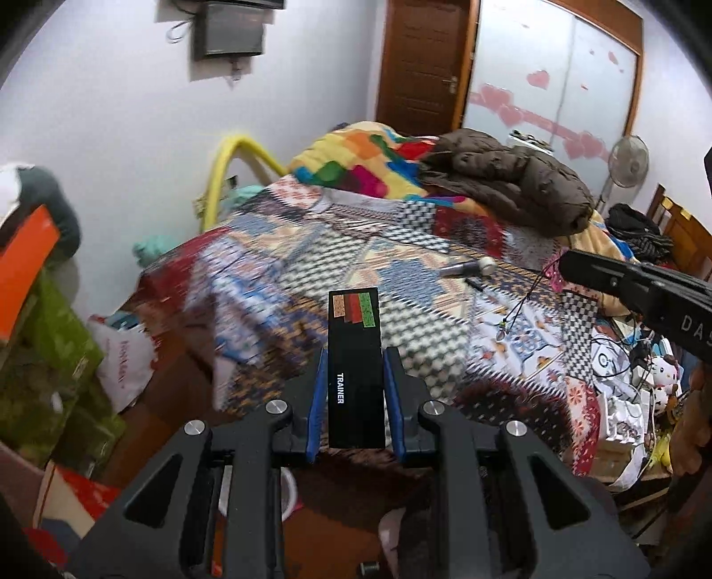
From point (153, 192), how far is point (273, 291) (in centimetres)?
90.2

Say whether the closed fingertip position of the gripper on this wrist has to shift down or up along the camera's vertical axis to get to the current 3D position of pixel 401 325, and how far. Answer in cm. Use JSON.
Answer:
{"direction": "down", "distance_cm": 2.6}

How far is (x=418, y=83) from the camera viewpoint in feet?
7.153

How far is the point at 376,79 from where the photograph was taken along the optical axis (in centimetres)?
229.3

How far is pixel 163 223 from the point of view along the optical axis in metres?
0.959

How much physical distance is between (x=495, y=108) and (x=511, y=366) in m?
2.153

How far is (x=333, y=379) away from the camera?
0.374ft

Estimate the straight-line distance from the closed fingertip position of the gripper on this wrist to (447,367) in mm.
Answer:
299

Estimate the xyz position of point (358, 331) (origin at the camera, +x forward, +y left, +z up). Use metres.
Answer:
(0.122, -0.001, -0.020)

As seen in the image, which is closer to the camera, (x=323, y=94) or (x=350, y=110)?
(x=323, y=94)

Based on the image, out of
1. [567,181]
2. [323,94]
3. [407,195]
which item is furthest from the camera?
[323,94]

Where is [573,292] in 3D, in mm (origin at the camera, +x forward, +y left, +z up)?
(524, -539, -14)

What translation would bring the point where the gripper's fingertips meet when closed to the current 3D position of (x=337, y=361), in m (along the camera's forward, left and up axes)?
(-0.013, 0.008, 0.002)

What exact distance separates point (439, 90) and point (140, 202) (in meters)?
2.724

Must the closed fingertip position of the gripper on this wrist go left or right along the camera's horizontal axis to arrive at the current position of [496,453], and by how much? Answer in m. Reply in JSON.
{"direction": "right", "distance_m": 0.040}

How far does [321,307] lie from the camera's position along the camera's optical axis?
0.447 metres

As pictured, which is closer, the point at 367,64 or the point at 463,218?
the point at 463,218

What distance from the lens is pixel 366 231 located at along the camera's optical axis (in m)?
0.628

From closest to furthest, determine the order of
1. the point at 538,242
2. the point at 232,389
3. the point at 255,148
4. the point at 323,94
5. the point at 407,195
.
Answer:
the point at 232,389
the point at 538,242
the point at 407,195
the point at 255,148
the point at 323,94

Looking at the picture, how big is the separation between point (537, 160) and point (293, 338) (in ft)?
2.327

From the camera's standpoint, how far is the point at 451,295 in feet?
1.593

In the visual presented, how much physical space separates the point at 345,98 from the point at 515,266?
225.2cm

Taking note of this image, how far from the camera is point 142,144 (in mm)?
699

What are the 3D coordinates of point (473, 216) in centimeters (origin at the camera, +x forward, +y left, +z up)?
(65.8, -30.8, 18.5)

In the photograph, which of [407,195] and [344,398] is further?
[407,195]

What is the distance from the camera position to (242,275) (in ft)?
1.419

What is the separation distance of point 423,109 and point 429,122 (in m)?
0.158
